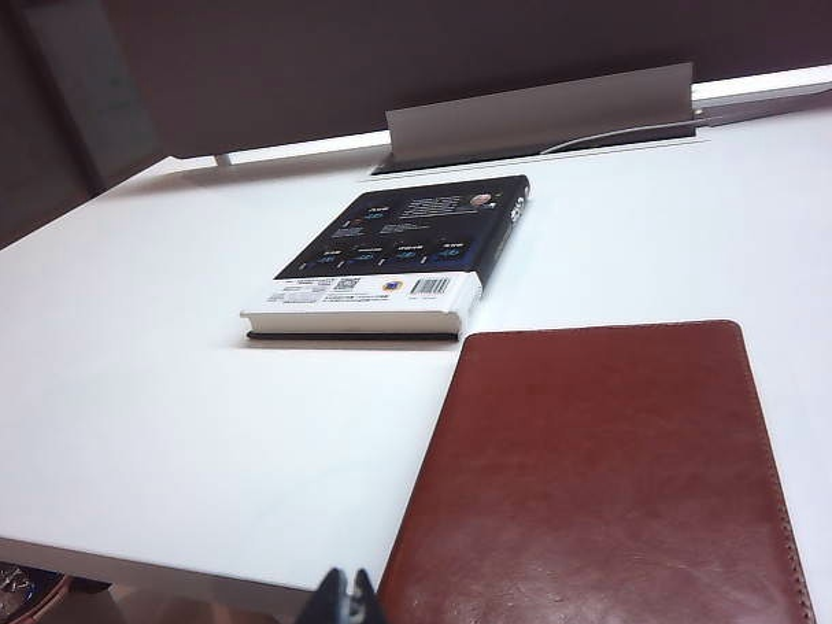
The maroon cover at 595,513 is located 0.18 meters from the end effector's fingertips.
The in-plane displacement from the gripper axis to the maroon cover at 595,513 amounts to 0.08 meters to the right and 0.11 meters down.
